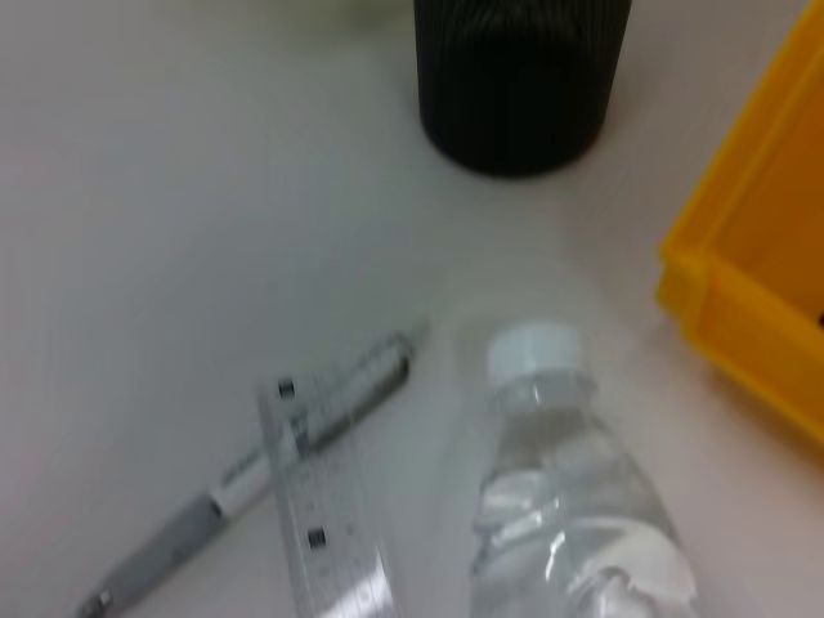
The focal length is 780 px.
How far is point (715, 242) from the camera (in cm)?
23.2
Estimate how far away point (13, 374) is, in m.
0.289
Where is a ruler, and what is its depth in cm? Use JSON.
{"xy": [323, 528], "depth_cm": 25.2}
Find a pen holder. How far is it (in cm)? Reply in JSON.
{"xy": [522, 77], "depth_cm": 27.8}
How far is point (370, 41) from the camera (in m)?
0.363
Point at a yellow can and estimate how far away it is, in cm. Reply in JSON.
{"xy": [760, 258], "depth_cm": 28.5}
